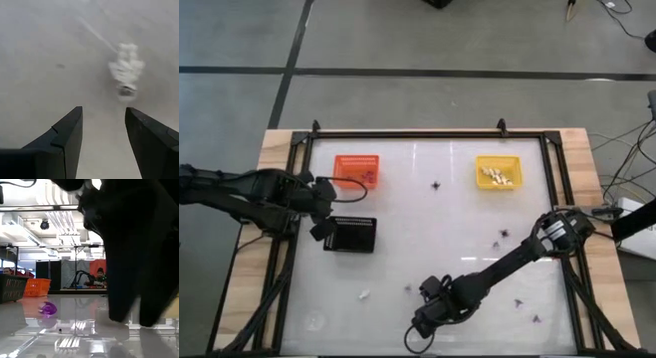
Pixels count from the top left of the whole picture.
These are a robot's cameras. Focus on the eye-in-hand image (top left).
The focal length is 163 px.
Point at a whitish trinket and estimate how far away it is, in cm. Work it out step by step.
Pixel: (126, 69)
Endpoints: (119, 43), (136, 94)
Apparent size = sqrt((136 - 119)^2 + (94 - 43)^2) = 54 px
Actual size: about 3.5 cm
Depth = focal length * actual size / apparent size = 163 * 3.5 / 54 = 10.6 cm
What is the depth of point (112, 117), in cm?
11.7
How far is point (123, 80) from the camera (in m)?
0.099
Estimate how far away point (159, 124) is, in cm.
7.9
